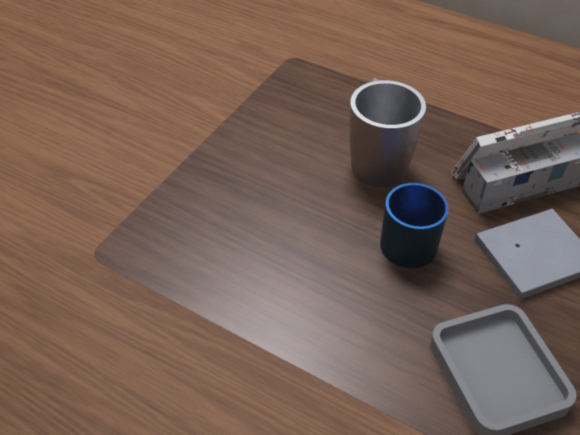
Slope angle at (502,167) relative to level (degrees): 0°
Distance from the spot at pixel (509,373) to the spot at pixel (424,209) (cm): 19cm
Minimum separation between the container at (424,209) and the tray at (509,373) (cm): 8cm
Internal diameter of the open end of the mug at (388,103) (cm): 7cm
